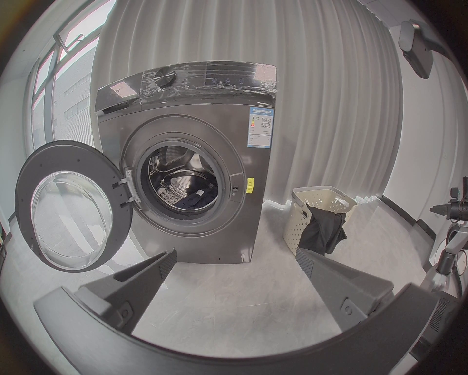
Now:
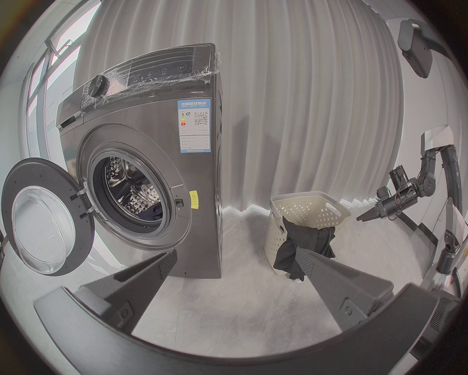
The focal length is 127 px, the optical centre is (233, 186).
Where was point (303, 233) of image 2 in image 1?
[324, 215]
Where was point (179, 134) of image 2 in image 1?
[248, 132]
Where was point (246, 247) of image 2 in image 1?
[267, 236]
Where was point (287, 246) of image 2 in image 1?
[312, 227]
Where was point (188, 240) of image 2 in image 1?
[234, 223]
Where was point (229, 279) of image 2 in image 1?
[256, 263]
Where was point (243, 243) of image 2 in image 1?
[263, 232]
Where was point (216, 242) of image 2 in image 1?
[258, 223]
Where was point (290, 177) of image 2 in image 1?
[302, 174]
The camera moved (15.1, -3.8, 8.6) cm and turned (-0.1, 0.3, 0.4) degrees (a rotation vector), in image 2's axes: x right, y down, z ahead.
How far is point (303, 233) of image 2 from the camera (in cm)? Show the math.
In image 1: (324, 215)
Lens distortion: too large to triangulate
Depth ≈ 36.9 cm
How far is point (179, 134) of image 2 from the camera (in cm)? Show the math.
In image 1: (248, 132)
Lens distortion: too large to triangulate
Depth ≈ 24.3 cm
